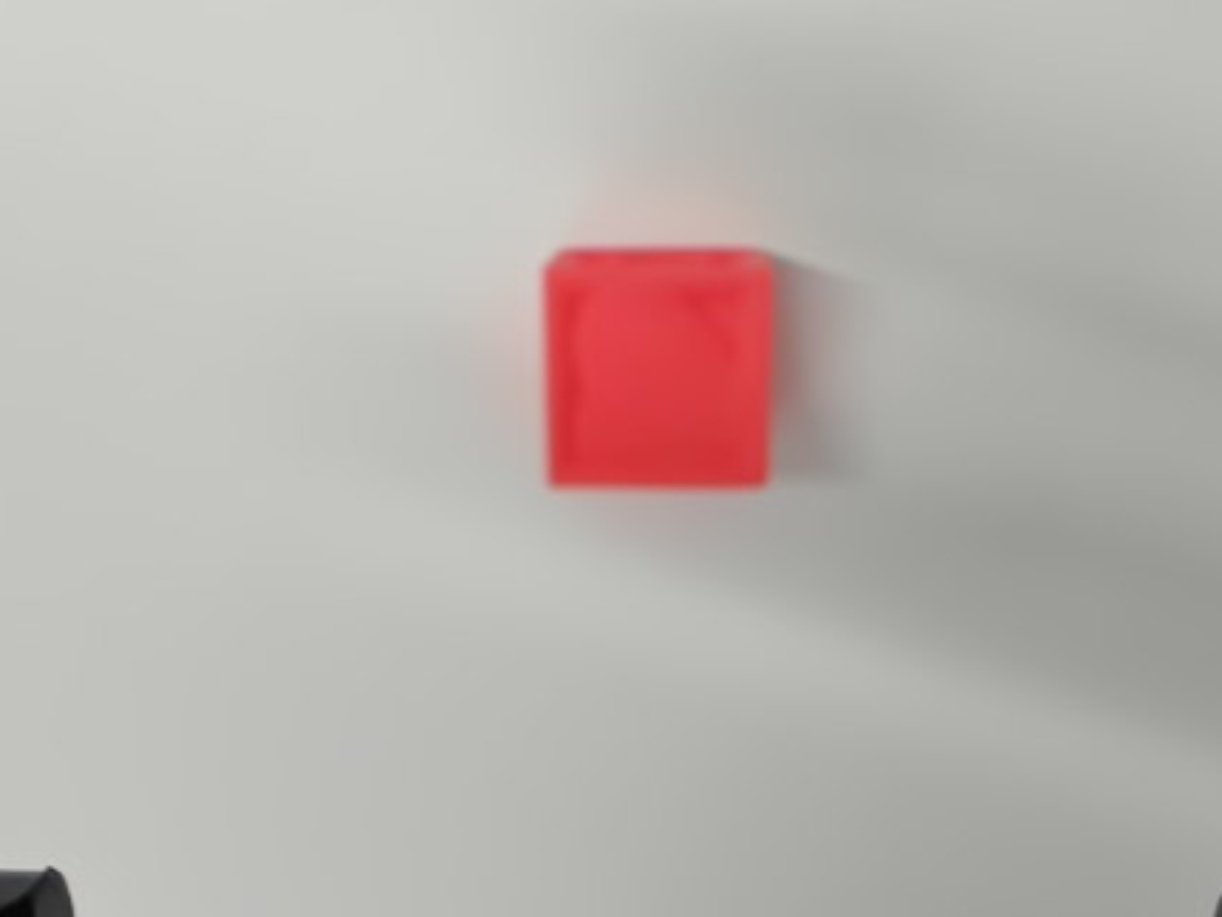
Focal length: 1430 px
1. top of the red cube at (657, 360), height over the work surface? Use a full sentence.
Measured up from the work surface, the highest point of the red cube at (657, 360) is at 5.6 centimetres.
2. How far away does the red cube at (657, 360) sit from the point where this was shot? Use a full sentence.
The range from the camera to the red cube at (657, 360) is 33.9 centimetres.
